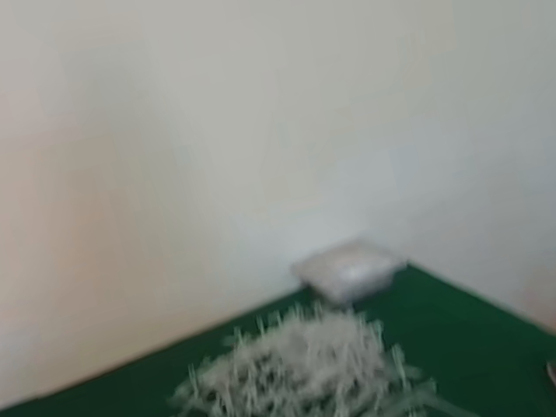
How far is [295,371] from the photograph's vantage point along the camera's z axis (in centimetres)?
73.5

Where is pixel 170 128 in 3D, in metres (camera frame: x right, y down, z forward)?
(-0.210, -0.156, 0.967)

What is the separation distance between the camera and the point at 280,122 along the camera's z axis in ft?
3.372

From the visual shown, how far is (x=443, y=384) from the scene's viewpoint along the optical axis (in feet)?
2.829

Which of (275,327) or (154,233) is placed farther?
(154,233)

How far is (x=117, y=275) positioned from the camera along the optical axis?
910 millimetres

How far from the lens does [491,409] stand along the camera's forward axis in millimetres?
804

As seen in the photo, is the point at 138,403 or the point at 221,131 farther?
the point at 221,131

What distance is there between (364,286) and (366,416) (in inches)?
10.46

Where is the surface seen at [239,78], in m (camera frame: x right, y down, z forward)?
(-0.076, -0.259, 0.987)

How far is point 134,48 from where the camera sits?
2.954 ft

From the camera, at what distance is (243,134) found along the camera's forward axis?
1014 millimetres

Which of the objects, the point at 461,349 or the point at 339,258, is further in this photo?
the point at 339,258

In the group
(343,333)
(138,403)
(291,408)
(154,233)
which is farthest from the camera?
(154,233)

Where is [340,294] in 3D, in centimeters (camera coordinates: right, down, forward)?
(10.8, 15.0, 86.1)

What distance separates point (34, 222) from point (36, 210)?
0.021m

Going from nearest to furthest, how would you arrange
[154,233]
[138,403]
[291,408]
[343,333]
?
[291,408] < [343,333] < [138,403] < [154,233]

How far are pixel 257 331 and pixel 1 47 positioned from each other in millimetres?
616

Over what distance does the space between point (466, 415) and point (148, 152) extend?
2.279 ft

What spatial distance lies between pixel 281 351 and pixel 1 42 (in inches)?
25.95

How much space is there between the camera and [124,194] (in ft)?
3.054

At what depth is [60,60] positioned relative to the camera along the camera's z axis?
843mm

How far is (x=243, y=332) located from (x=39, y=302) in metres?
0.339
